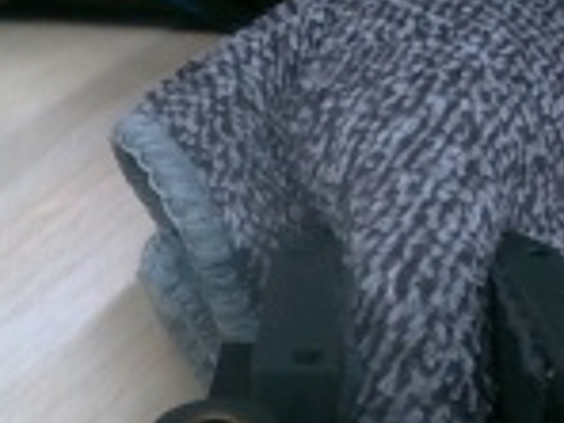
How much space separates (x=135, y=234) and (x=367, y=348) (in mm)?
75

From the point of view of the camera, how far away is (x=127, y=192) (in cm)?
14.5

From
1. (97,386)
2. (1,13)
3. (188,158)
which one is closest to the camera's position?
(188,158)

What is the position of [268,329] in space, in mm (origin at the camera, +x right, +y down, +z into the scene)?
(-1, 10, 71)

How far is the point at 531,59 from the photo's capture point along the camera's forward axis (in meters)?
0.09

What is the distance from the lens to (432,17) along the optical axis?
92mm

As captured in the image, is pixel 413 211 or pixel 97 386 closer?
pixel 413 211

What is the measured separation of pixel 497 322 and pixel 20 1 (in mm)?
109

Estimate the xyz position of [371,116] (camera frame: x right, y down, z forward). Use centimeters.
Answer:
(0.9, -1.0, 8.5)

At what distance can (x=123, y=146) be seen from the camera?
9.2 centimetres

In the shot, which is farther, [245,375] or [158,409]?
[158,409]

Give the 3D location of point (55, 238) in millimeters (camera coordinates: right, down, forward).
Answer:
(-37, 5, 138)

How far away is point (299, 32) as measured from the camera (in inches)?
3.71

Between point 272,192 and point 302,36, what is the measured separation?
0.061 feet

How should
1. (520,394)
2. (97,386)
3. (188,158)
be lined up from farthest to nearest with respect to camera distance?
(97,386) → (188,158) → (520,394)

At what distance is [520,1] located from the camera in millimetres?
95

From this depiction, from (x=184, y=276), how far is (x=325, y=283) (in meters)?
0.03

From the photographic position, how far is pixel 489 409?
0.07m

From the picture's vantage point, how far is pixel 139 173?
0.09 m

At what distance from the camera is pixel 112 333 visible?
133mm

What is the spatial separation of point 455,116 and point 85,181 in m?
0.08

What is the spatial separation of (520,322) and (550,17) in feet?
0.13
